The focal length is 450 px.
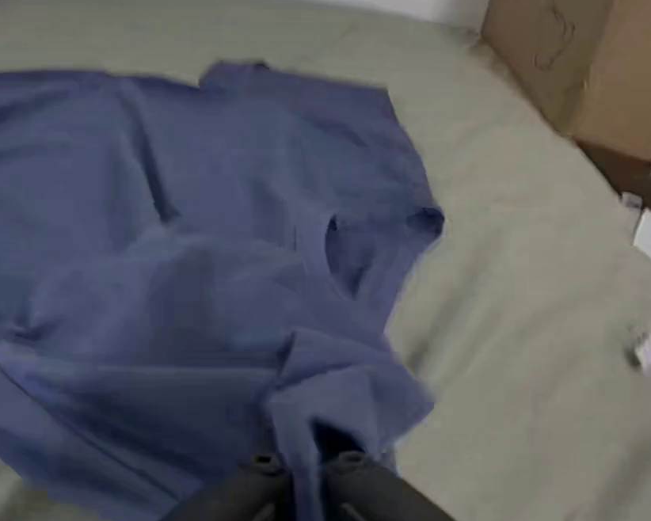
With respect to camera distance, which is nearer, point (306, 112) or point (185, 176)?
point (185, 176)

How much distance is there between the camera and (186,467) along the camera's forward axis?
0.167 metres

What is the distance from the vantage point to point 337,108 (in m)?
0.438

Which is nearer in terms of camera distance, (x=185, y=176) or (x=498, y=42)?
(x=185, y=176)

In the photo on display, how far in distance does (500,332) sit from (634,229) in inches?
10.37

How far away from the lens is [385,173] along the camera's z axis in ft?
1.227

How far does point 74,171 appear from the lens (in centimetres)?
31.3

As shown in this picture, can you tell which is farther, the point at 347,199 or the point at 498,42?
the point at 498,42

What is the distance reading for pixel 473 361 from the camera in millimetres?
256

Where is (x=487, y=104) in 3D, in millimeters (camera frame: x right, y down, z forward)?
(231, -218, 587)

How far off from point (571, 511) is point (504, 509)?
4.1 cm

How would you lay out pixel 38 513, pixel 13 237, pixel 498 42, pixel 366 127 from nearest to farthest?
pixel 38 513
pixel 13 237
pixel 366 127
pixel 498 42

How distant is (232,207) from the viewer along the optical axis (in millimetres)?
297

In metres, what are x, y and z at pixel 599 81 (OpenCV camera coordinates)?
(0.374, -0.237, 0.506)

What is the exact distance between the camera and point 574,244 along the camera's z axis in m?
0.363

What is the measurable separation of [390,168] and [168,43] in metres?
0.445

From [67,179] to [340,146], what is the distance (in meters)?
0.233

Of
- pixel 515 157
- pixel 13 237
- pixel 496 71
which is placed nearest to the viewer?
pixel 13 237

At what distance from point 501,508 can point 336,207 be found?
22.1cm

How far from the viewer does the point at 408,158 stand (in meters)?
0.398

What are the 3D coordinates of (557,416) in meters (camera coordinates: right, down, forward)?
(0.137, 0.091, 0.233)

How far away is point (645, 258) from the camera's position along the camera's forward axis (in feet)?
1.212

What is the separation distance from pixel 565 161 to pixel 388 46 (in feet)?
1.290
